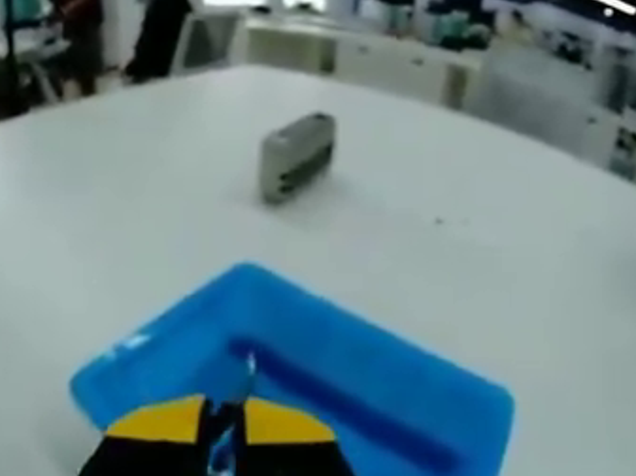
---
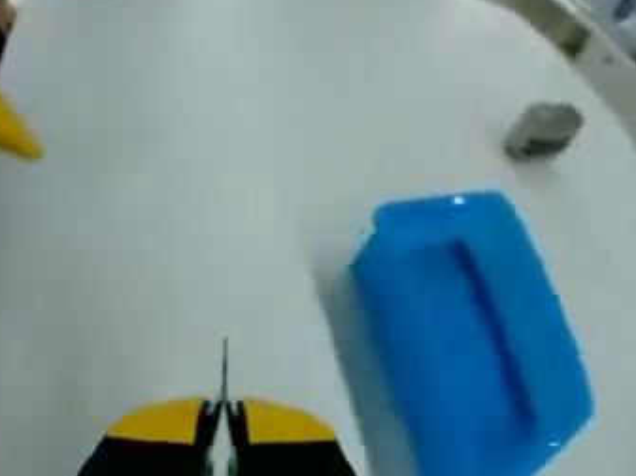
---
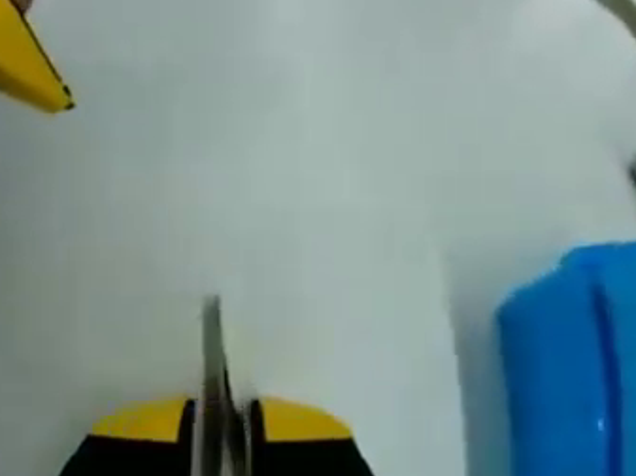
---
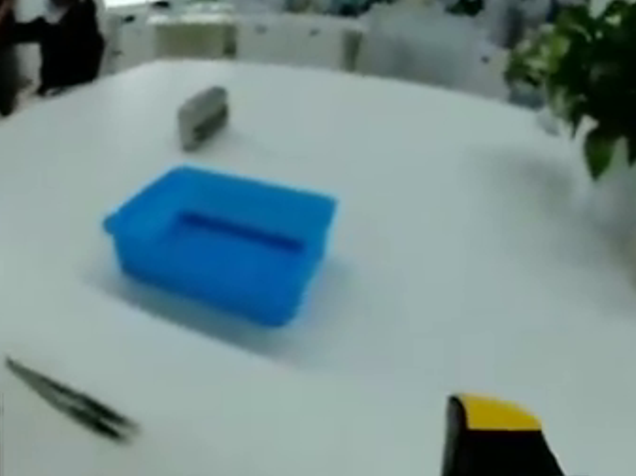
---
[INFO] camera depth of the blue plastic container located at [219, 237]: 38.4cm
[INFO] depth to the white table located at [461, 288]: 35.8cm
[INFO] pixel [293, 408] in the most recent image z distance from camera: 24.6cm
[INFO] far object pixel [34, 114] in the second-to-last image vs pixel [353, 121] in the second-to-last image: pixel [353, 121] in the second-to-last image
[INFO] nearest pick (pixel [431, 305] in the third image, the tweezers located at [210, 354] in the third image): the tweezers located at [210, 354] in the third image
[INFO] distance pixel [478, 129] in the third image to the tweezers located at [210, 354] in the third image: 20.1cm
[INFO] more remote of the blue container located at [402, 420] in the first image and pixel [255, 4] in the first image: pixel [255, 4] in the first image
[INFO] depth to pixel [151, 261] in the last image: 30.3cm
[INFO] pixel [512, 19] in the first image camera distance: 399.7cm
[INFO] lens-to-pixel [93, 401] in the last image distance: 22.1cm
